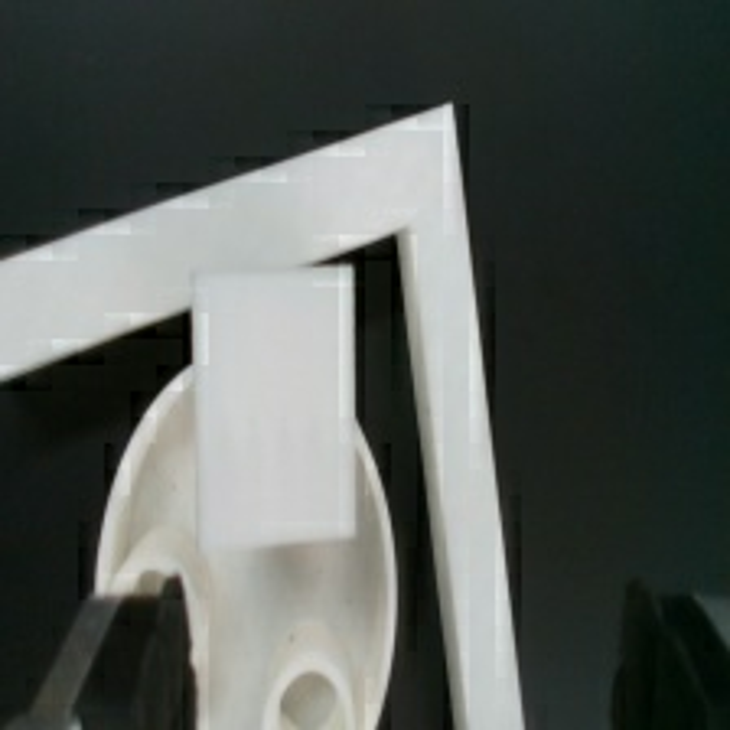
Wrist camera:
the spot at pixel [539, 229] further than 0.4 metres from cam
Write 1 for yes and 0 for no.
0
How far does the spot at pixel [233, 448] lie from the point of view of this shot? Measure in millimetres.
115
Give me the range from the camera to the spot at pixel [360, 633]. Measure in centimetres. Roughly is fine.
20
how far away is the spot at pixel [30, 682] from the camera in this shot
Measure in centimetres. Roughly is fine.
20
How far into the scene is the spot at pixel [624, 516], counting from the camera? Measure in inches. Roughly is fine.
9
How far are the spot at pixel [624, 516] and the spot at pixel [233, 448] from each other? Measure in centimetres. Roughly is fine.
18
